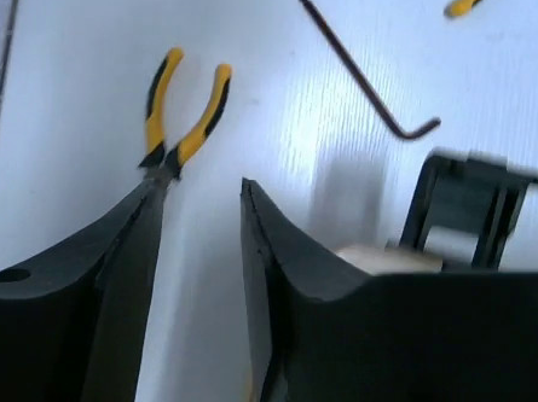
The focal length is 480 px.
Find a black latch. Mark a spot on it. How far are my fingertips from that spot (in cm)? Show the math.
Where the fingertips would meet: pixel (200, 191), depth ≈ 14.9 cm
Black latch: pixel (468, 205), depth ≈ 23.4 cm
Forward = object depth - fingertip depth = 23.4 - 14.9 = 8.5 cm
Right of the fingertips ≈ 13.0 cm
Down from the fingertips ≈ 1.7 cm
Total distance = √(forward² + right² + down²) = √(8.5² + 13.0² + 1.7²) = 15.6 cm
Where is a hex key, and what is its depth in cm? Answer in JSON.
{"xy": [358, 73], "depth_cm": 37.2}
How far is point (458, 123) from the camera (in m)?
0.367
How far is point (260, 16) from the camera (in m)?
0.377
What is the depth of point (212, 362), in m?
0.367
